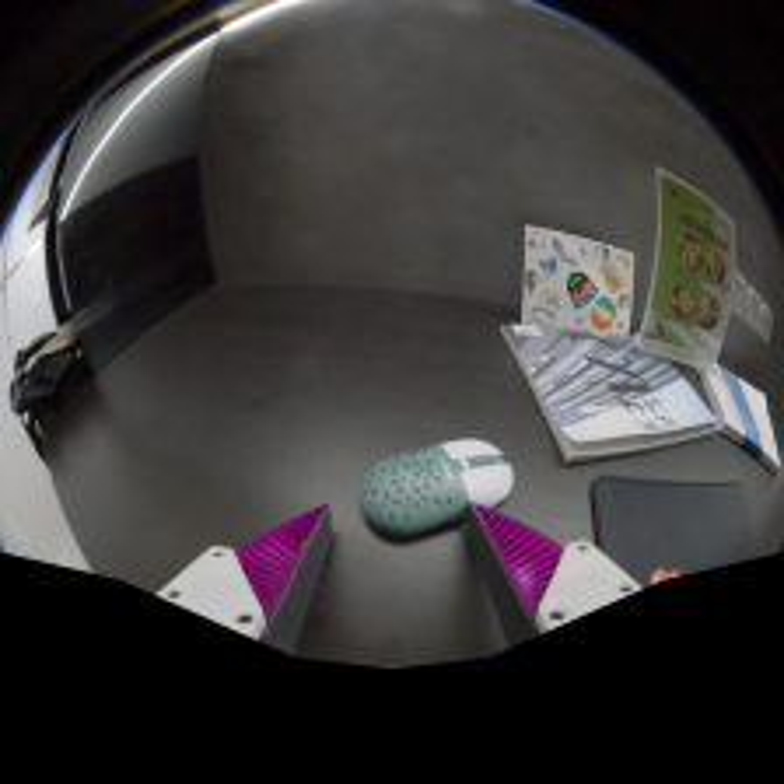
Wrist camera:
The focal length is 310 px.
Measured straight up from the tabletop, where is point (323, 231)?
113 mm
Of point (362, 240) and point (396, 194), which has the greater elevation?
Point (396, 194)
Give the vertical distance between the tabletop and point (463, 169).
227 mm
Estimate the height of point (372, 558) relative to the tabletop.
0 mm
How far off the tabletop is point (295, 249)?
78 mm
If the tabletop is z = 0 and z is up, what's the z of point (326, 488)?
0 mm
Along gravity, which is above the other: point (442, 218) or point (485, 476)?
Point (442, 218)
